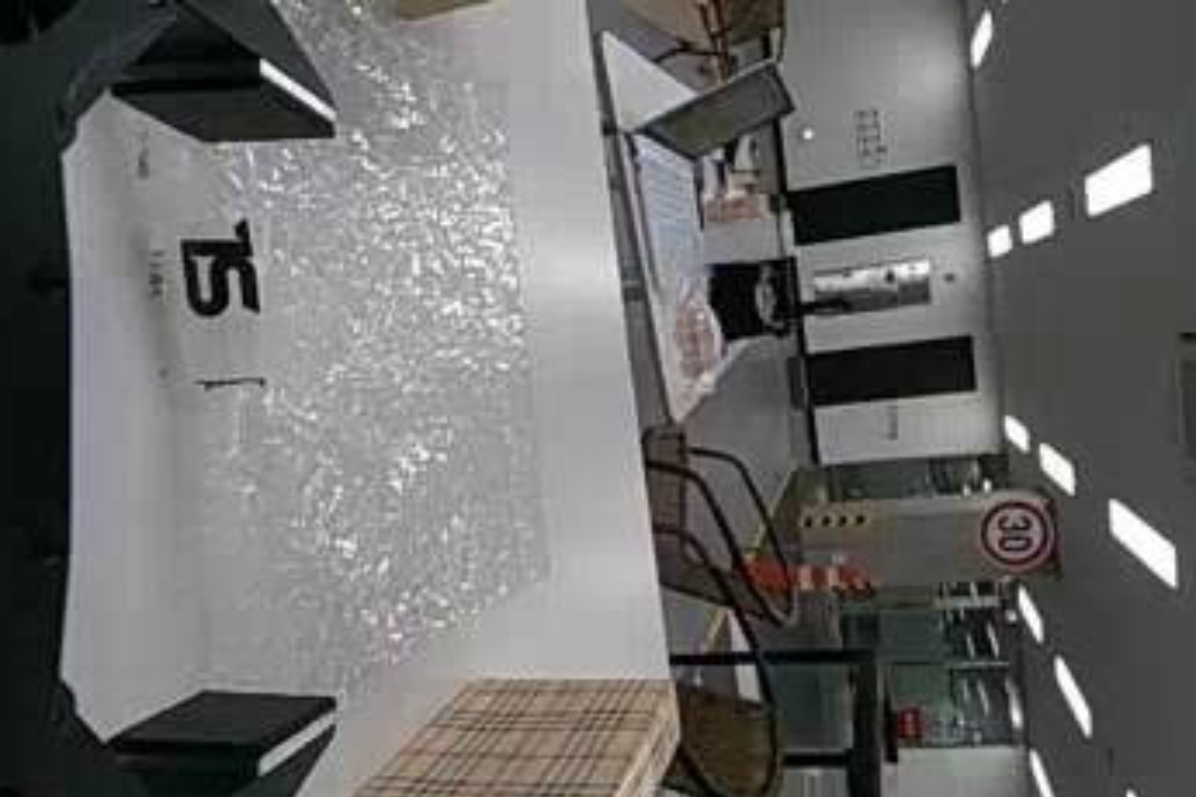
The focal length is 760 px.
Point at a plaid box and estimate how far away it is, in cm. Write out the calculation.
Pixel: (546, 753)
Endpoints: (396, 755), (670, 755)
Span in the image = 670 - 396 = 274 px
Physical span ~ 11.6 cm
Depth = focal length * physical span / span in the image = 760 * 11.6 / 274 = 32.2 cm
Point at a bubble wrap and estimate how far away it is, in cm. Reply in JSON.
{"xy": [365, 500], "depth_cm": 30.5}
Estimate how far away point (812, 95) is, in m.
10.083
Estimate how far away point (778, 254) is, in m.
1.528
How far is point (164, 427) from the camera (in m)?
0.224
